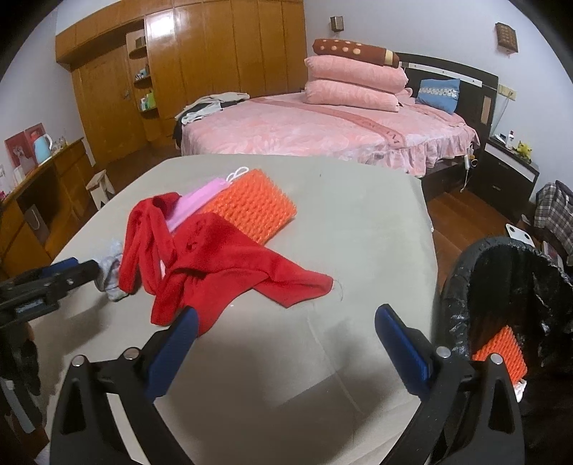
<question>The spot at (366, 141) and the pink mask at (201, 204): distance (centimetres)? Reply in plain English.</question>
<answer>As the crow flies, the spot at (366, 141) to the pink mask at (201, 204) is 67.5 cm.</answer>
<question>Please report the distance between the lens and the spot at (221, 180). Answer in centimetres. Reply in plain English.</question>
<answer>The depth of the spot at (221, 180) is 22.0 cm.</answer>
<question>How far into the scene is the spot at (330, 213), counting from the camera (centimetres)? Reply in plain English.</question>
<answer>In this image, the depth of the spot at (330, 213) is roughly 26.0 cm.</answer>
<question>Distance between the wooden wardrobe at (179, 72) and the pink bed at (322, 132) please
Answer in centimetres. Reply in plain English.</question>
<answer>The actual distance between the wooden wardrobe at (179, 72) and the pink bed at (322, 132) is close to 267.9 cm.</answer>
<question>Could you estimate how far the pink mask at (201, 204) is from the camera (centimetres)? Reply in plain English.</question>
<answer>From the viewpoint of this photo, the pink mask at (201, 204) is 19.6 cm away.</answer>
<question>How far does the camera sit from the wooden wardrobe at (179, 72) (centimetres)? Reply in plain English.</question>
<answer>The wooden wardrobe at (179, 72) is at a depth of 192.1 cm.</answer>
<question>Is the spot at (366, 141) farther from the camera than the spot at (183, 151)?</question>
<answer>No.</answer>
